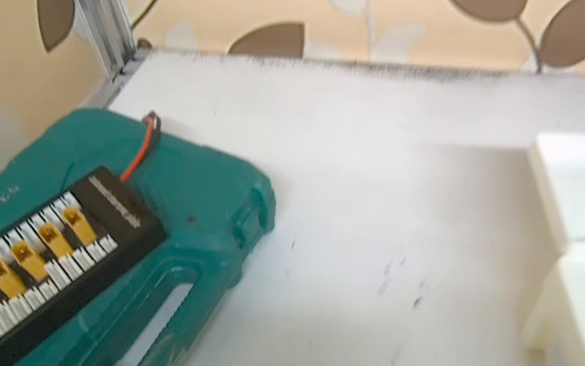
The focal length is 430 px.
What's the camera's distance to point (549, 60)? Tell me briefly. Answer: Maybe 46.1 centimeters.
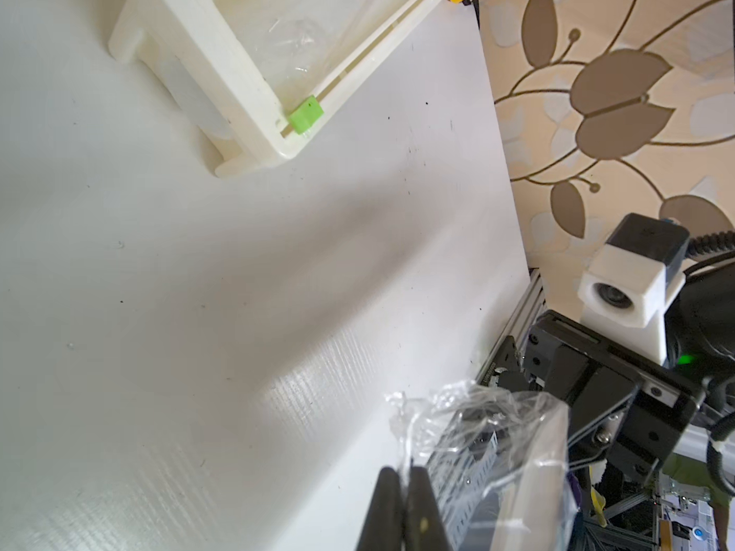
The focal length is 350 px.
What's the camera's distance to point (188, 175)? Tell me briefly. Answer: Maybe 23.2 centimeters.
